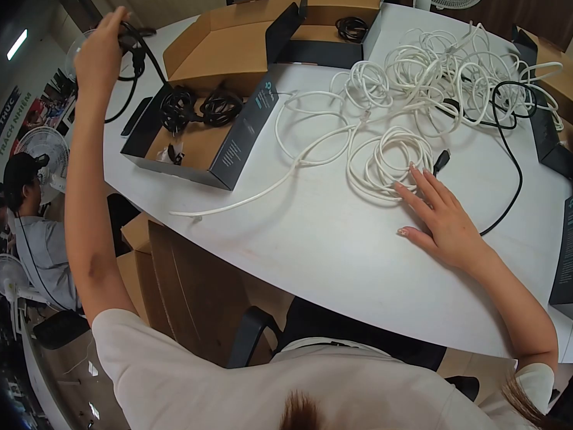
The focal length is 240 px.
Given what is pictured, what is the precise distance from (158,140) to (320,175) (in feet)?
1.436

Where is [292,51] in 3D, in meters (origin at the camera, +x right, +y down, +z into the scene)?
(0.001, -0.429, 0.516)

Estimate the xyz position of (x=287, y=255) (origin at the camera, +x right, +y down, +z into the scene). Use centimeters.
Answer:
(0.0, 5.9, 34.7)

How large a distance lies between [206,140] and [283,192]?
24.0cm

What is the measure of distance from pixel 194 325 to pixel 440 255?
0.671 meters

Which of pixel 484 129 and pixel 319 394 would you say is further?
pixel 484 129

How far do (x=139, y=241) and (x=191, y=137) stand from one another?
49.2 cm

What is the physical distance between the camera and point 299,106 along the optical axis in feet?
1.456

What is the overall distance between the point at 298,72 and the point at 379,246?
430 mm

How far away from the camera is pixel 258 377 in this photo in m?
0.193

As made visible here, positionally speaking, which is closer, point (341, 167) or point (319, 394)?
point (319, 394)

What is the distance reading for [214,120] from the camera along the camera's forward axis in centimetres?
48.9

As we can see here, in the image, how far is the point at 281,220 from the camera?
1.225 feet

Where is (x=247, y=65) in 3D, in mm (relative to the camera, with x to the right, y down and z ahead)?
(-95, -322, 436)

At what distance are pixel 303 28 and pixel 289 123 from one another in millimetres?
363

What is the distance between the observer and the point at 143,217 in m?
0.714

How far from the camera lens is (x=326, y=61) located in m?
0.513

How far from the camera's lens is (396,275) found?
0.954 ft

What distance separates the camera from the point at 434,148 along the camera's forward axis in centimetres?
34.3

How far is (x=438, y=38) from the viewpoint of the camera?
1.142ft
